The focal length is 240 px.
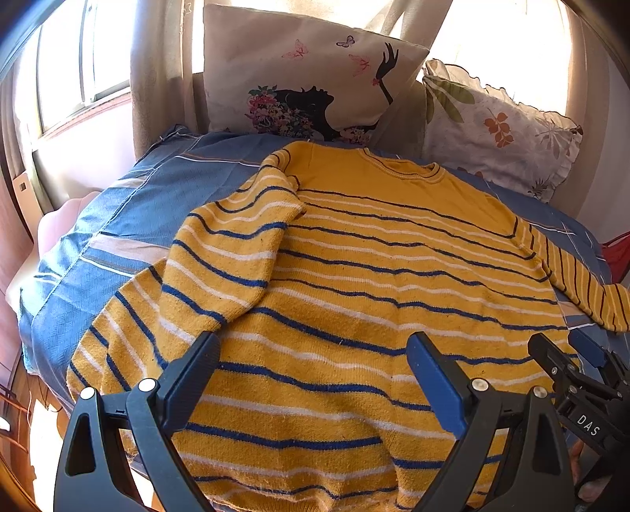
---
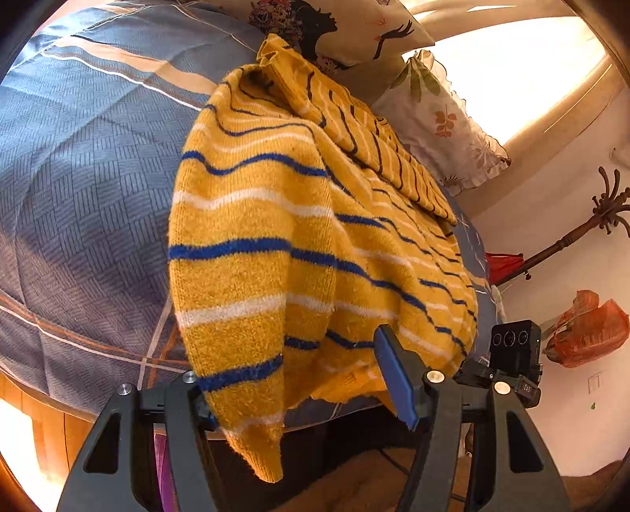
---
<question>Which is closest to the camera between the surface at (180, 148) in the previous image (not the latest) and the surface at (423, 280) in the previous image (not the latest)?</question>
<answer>surface at (423, 280) in the previous image (not the latest)</answer>
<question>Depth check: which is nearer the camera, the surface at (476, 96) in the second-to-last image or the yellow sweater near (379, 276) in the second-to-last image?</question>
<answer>yellow sweater near (379, 276) in the second-to-last image</answer>
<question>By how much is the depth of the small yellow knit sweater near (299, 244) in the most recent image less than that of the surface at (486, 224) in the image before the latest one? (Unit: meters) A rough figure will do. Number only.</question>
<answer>0.18</answer>
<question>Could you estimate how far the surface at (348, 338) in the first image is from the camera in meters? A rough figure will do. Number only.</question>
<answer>0.15</answer>
